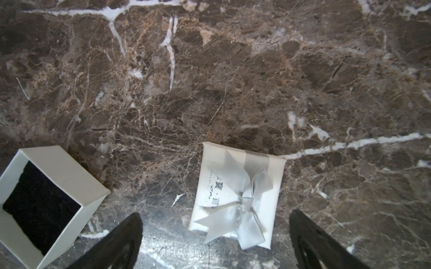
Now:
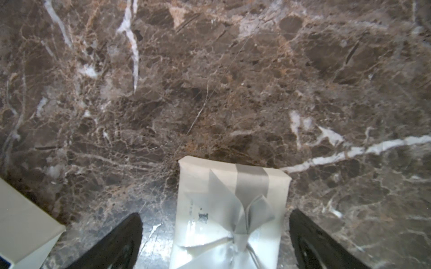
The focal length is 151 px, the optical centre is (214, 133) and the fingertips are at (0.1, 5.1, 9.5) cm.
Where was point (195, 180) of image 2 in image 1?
[215, 156]
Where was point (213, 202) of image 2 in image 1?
[227, 173]
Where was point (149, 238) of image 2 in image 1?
[172, 205]
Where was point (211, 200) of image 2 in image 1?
[226, 171]
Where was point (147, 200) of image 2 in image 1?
[174, 174]
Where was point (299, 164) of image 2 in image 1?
[293, 153]
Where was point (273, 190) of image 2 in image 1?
[272, 168]
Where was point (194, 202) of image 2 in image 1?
[213, 173]
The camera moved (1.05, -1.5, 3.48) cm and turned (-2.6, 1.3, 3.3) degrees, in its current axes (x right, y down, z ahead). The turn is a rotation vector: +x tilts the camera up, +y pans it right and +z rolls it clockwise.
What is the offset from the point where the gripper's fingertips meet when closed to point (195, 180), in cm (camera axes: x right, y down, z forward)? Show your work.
In image 1: (215, 156)
Lens distortion: small
Corrected for the turn = (215, 156) rotated by (2.6, -1.3, -3.3) degrees = (213, 149)
Parallax in y = 149 - 180 = -31 px
Pixels from centre = 149 - 133 = 16 px
Depth = (focal length * move down - pixels from centre * move ahead) / parallax = (151 * (-1.5) - 16 * 3.48) / (-31) = (-226.5 - 55.68) / (-31) = -282.18 / (-31) = 9.1 cm
Right of the camera: about -1.2 cm
Down from the camera: about 2.6 cm
From the fingertips = (right, down, depth) - fingertips = (-1.2, 2.6, 9.1) - (0.1, 5.1, 9.5) = (-1.3, -2.5, -0.4) cm
Is that point where the fingertips would close? no
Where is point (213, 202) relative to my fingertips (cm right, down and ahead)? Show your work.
In image 1: (227, 173)
Lens distortion: small
Corrected for the turn = (227, 173) rotated by (2.6, -1.3, -3.3) degrees = (225, 165)
Parallax in y = 165 - 202 = -37 px
Pixels from centre = 165 - 133 = 32 px
Depth = (focal length * move down - pixels from centre * move ahead) / parallax = (151 * (-1.5) - 32 * 3.48) / (-37) = (-226.5 - 111.36) / (-37) = -337.86 / (-37) = 9.1 cm
Right of the camera: about -0.1 cm
Down from the camera: about 3.9 cm
From the fingertips = (right, down, depth) - fingertips = (-0.1, 3.9, 9.1) - (0.1, 5.1, 9.5) = (-0.2, -1.2, -0.4) cm
Is that point where the fingertips would close? maybe
